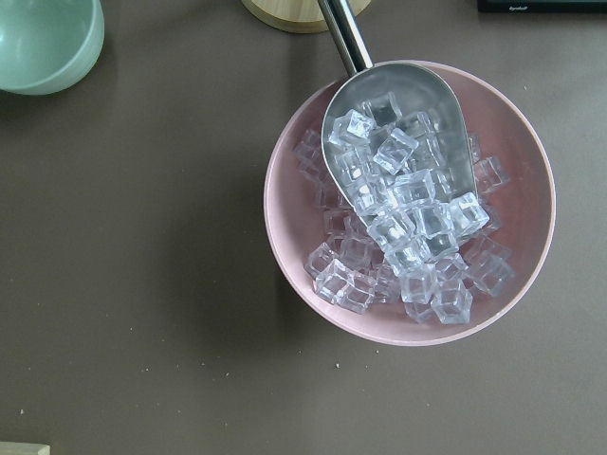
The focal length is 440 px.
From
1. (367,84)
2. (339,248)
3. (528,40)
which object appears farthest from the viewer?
(528,40)

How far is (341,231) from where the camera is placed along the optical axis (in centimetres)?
36.7

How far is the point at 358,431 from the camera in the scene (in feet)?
1.244

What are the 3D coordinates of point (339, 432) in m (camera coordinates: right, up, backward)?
(0.030, -0.179, -0.380)

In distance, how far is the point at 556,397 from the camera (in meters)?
0.374

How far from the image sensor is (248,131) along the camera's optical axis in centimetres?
41.2

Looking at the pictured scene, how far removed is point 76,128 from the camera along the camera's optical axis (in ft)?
1.381

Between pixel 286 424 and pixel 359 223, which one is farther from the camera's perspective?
pixel 286 424

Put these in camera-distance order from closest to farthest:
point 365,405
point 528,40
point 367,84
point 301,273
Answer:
point 367,84 < point 301,273 < point 365,405 < point 528,40

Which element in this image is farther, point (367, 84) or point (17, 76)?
point (17, 76)

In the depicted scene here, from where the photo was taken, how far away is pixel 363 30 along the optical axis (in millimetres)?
416

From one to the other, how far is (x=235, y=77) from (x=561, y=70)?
11.91 inches

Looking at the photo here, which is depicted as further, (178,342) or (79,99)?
(79,99)

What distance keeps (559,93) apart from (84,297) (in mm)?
474

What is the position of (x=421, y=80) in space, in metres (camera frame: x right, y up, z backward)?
(0.079, 0.098, -0.295)

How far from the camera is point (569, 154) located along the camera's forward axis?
394mm

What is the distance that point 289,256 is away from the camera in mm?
323

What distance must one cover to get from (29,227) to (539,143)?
43.8 centimetres

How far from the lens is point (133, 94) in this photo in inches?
16.59

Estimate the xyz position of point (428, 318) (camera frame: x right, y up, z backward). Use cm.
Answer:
(9.0, -6.7, -31.8)

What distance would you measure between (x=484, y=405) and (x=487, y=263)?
14.2cm

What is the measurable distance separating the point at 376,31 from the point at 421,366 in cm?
31.0

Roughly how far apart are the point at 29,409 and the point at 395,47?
0.474 metres
